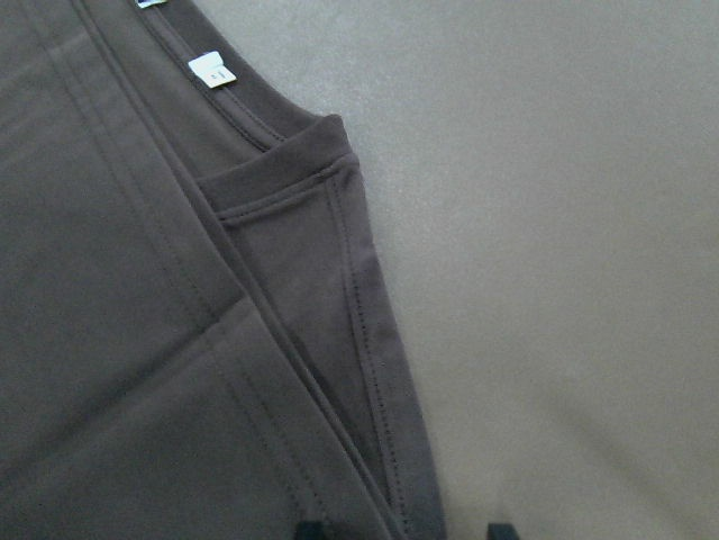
What is the distance between the camera and the point at <603, 344>, in cm? 16.9 cm
How far away from the viewer does the point at <467, 367> sit, in cm? 17.0 cm
From this vantage point, how far off is the point at <356, 468>, in cm? 16.2 cm
In three-dimensional space, how far apart are the point at <603, 344> and the point at <542, 287>, in cm? 2.7 cm
